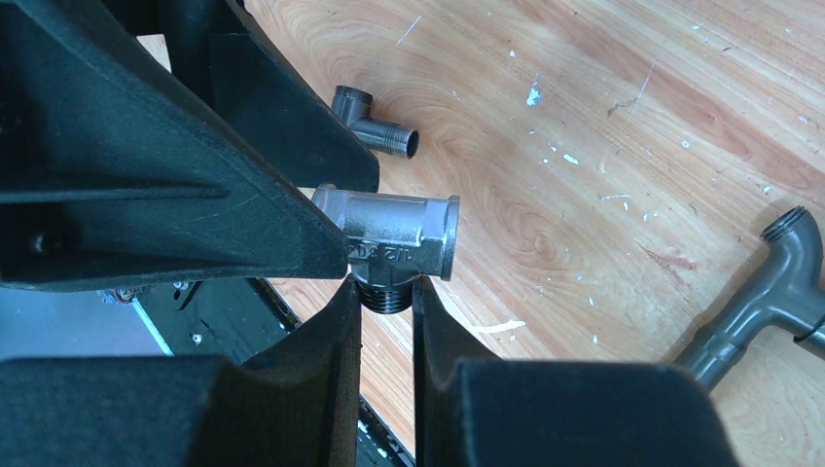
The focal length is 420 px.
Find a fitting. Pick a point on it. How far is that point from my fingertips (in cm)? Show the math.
Where the fingertips would meet: pixel (391, 286), depth ≈ 14.9 cm
Fitting: pixel (385, 136), depth ≈ 25.8 cm
Forward = object depth - fingertip depth = 25.8 - 14.9 = 10.9 cm
Right of the fingertips ≈ -0.8 cm
Down from the fingertips ≈ -7.8 cm
Total distance = √(forward² + right² + down²) = √(10.9² + (-0.8)² + (-7.8)²) = 13.4 cm
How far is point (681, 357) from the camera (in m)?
0.204
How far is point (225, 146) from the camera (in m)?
0.095
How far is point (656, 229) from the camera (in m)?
0.214
